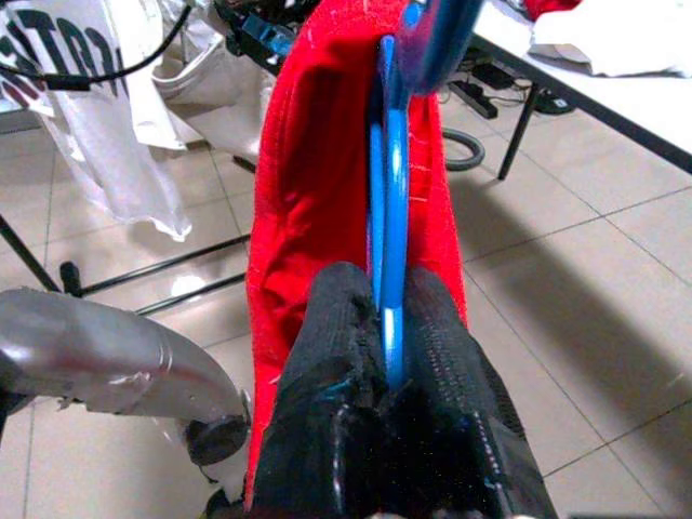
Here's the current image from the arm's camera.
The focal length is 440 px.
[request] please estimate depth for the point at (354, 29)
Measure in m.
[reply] The point at (354, 29) sits about 0.094 meters away.
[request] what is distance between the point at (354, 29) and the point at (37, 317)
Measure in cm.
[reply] Looks like 35.8 centimeters.
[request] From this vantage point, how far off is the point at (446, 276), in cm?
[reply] Around 11.1 centimeters.
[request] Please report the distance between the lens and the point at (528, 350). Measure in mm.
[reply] 1062 millimeters from the camera.
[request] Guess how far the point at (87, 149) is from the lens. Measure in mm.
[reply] It's about 923 millimeters away.
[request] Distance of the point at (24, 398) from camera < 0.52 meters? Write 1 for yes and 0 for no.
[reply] 1
